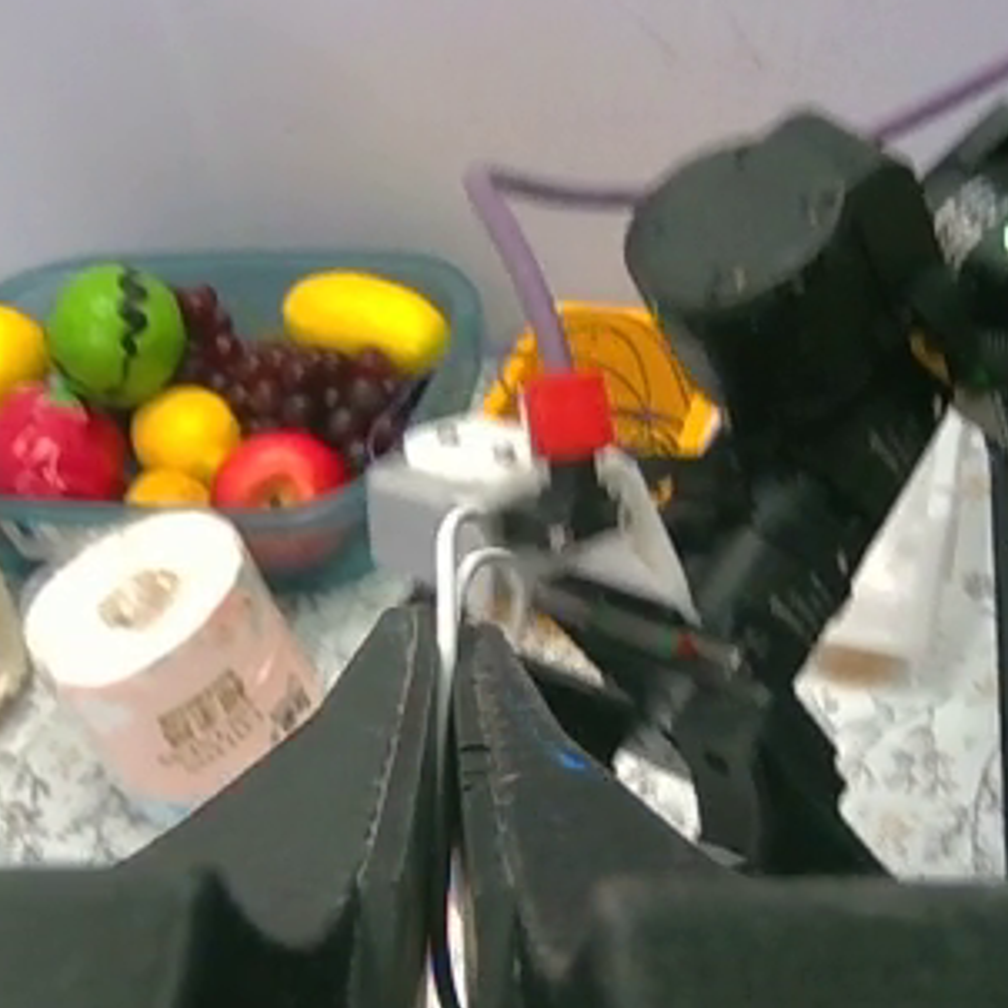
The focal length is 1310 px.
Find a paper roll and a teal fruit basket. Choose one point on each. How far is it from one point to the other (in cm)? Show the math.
Paper roll: pixel (161, 642), depth ≈ 56.2 cm
Teal fruit basket: pixel (308, 549), depth ≈ 68.9 cm
Offset across the image ≈ 5.9 cm
Depth offset = 68.9 - 56.2 = 12.7 cm
Distance = sqrt(offset across the image^2 + depth offset^2) = sqrt(5.9^2 + 12.7^2) = 14.0 cm
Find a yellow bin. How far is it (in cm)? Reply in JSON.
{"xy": [665, 422], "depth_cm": 75.1}
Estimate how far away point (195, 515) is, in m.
0.630
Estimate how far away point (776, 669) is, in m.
0.339
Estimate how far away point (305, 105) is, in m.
0.821
